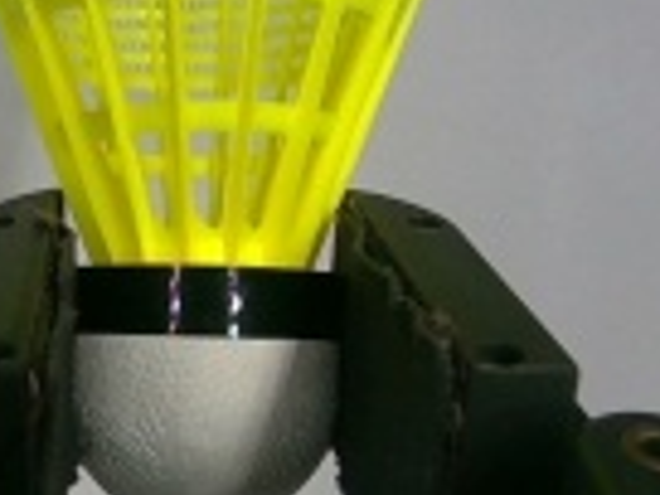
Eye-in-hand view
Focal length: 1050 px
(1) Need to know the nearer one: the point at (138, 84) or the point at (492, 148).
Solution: The point at (138, 84) is closer.
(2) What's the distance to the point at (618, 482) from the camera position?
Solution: Roughly 0.072 metres.
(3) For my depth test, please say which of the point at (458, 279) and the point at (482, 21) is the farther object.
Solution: The point at (482, 21) is the farther one.
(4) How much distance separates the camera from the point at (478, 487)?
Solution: Around 0.078 metres.
